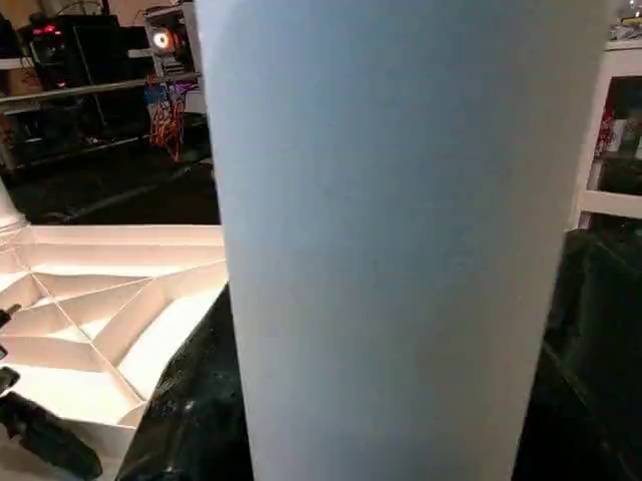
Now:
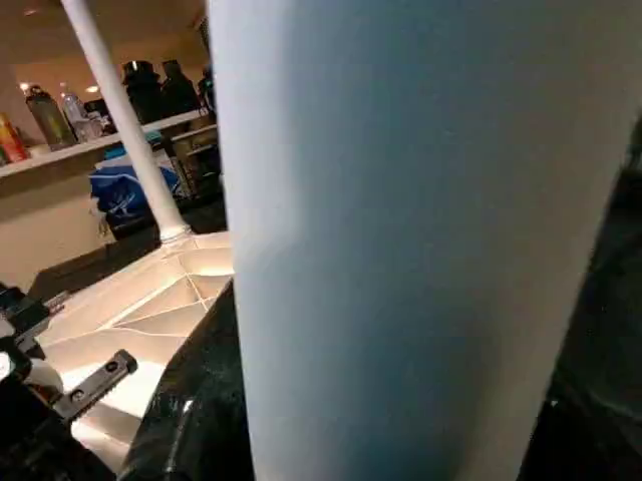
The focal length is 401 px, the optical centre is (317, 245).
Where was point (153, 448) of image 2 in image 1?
on the gripper
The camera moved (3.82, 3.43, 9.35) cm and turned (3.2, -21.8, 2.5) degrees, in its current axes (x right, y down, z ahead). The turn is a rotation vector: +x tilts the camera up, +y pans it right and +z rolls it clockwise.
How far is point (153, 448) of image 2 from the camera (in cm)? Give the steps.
Same point in image 1: it moves with the camera, so can't triangulate
Depth ~ 5.8 cm
